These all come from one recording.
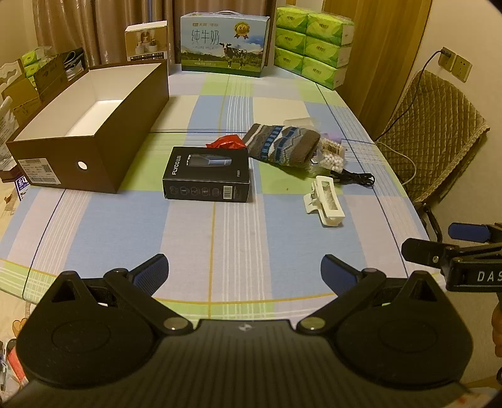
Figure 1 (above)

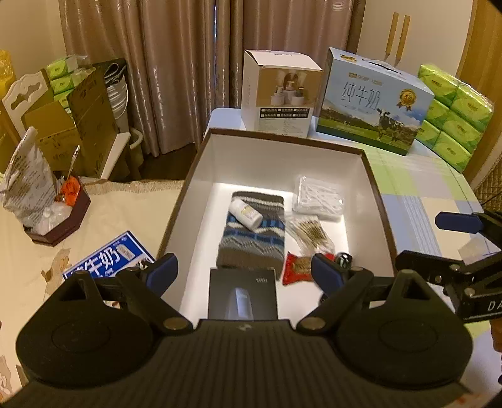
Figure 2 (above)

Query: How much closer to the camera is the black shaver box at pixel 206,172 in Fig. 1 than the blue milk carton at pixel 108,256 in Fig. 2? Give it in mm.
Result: 157
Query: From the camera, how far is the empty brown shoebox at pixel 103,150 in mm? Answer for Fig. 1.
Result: 290
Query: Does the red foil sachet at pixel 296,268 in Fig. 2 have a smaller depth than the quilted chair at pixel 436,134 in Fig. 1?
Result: Yep
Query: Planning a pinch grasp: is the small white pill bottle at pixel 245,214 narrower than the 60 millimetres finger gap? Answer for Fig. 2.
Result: Yep
